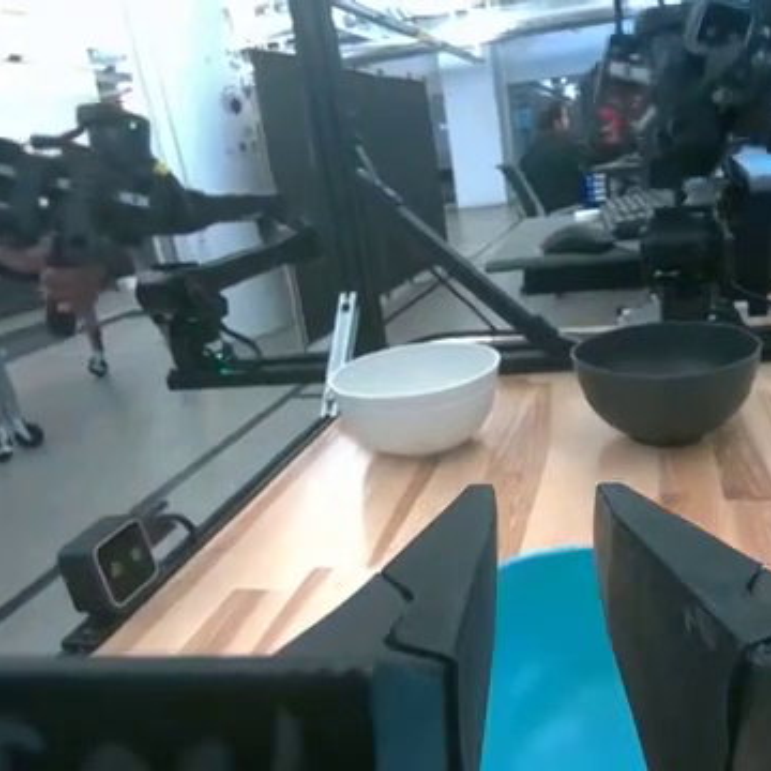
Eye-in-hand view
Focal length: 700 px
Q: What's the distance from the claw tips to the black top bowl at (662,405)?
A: Around 42.7 cm
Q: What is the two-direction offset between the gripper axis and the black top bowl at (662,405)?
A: 12.5 cm right, then 13.7 cm down
